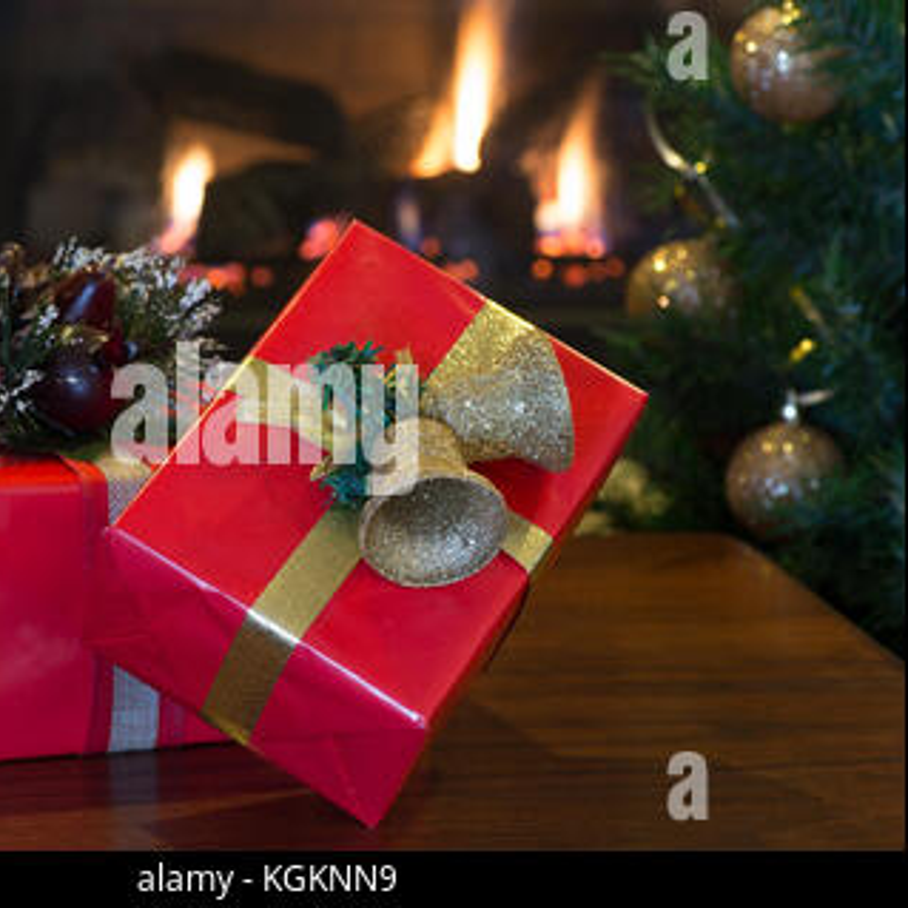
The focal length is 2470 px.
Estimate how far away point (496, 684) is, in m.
0.964
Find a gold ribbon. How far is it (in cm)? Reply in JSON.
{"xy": [419, 502], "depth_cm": 82.4}
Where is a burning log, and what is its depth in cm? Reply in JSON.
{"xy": [243, 101], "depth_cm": 253.4}
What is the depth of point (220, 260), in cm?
254.5
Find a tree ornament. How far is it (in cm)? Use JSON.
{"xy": [781, 468], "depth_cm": 149.5}
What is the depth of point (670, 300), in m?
1.638
